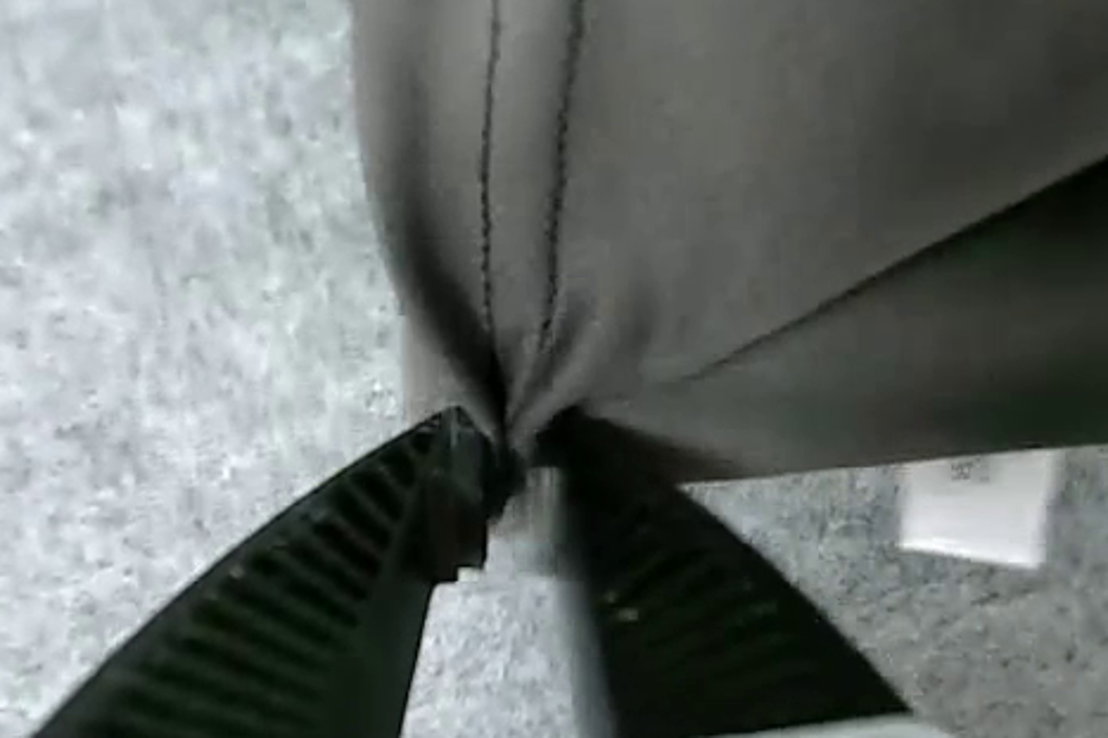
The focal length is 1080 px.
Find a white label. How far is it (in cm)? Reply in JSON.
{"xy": [973, 509], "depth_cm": 13.8}
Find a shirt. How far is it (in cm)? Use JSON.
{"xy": [791, 65], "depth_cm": 10.8}
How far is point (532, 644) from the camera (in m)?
0.15
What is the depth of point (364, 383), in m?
0.13
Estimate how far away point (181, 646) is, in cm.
9.0
